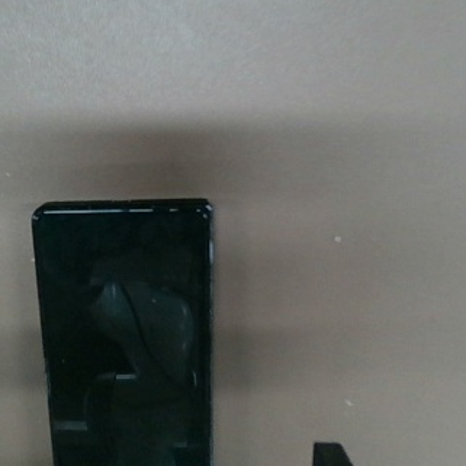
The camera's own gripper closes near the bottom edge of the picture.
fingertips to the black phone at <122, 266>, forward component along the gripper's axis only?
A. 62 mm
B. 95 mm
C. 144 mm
A
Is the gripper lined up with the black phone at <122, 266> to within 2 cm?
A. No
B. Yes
A
